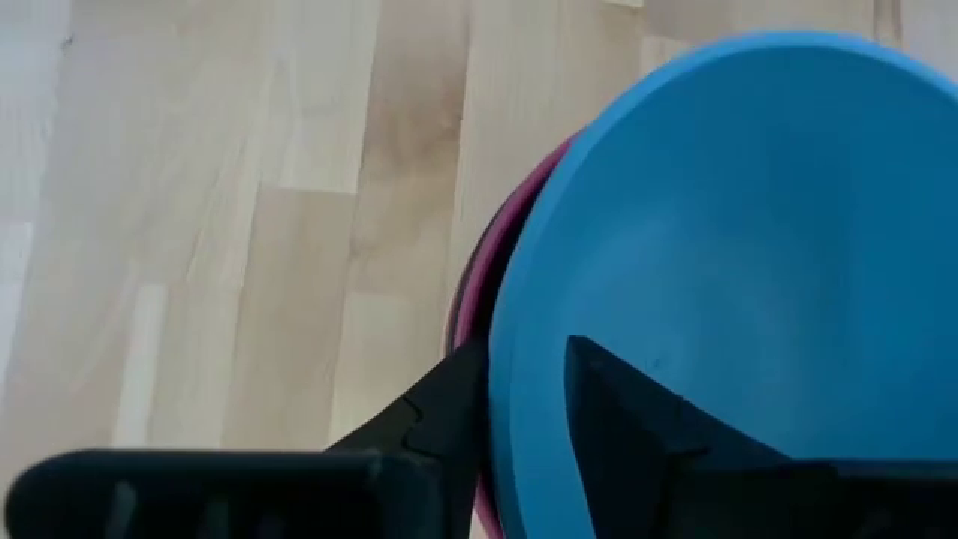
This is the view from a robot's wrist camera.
The gripper backs away from the blue bowl located at x=737, y=247 by moving to the left.
Since the blue bowl located at x=737, y=247 won't move, the pink bowl located at x=487, y=267 must go to the right in the image to meet it.
